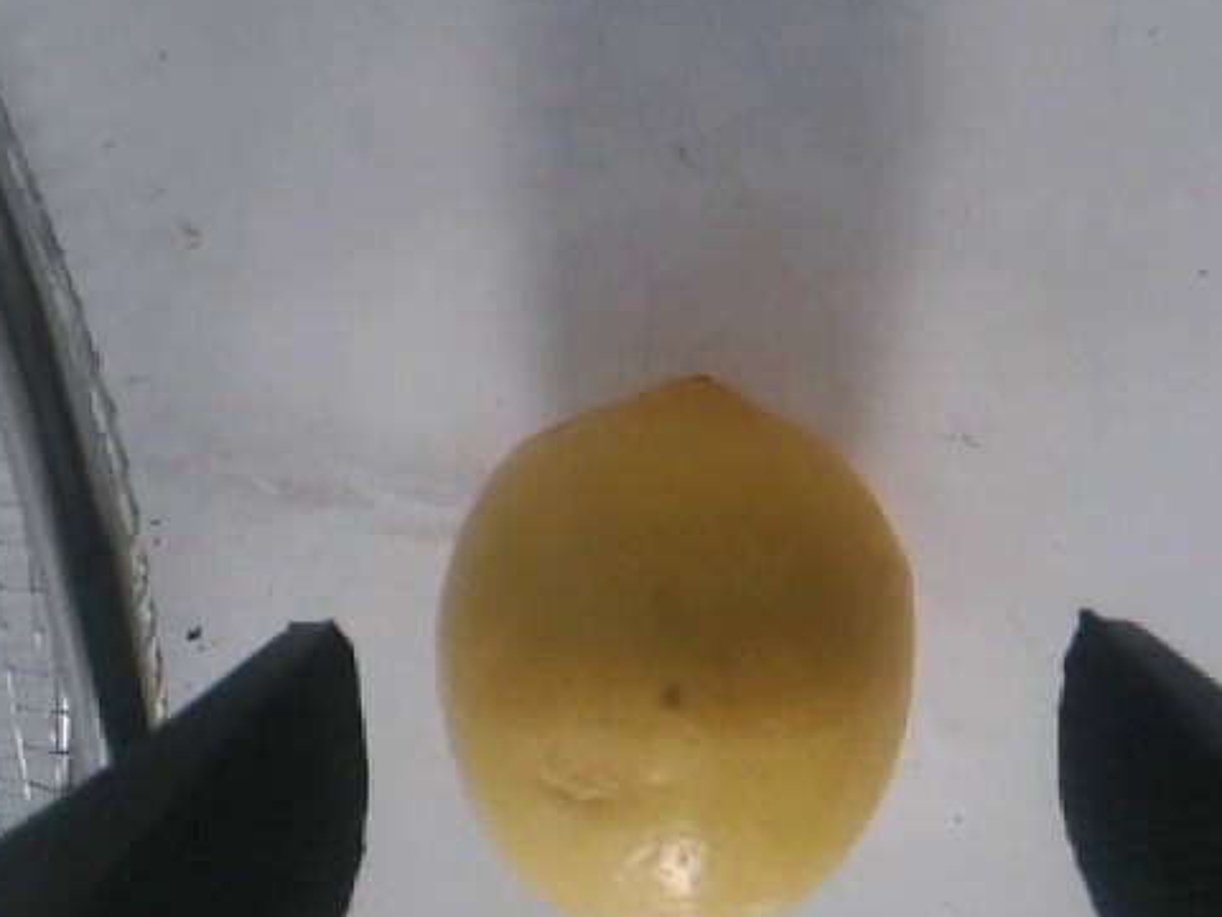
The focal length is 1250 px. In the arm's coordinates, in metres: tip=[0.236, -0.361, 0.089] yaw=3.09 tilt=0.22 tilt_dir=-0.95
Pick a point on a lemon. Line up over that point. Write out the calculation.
Lemon: at (681, 612)
Where the gripper would land: (717, 700)
Error right in the image ≈ -0.004 m
Error up in the image ≈ 0.008 m
Image right, in the arm's axes = (cos(yaw), sin(yaw)) = (cos(3.09), sin(3.09)) = (-0.999, 0.052)
Image up, in the arm's axes = (-sin(yaw), cos(yaw)) = (-0.052, -0.999)
Move = error right * image right + error up * image up = -0.004 * (-0.999, 0.052) + 0.008 * (-0.052, -0.999) = (0.004, -0.008) m
New position = tip + move = (0.236, -0.361) + (0.004, -0.008) = (0.240, -0.369) m
Distance to move = sqrt(0.004^2 + (-0.008)^2) = 0.009 m
Lined up before the move (within 0.02 m)? 0.009 < 0.02, so yes
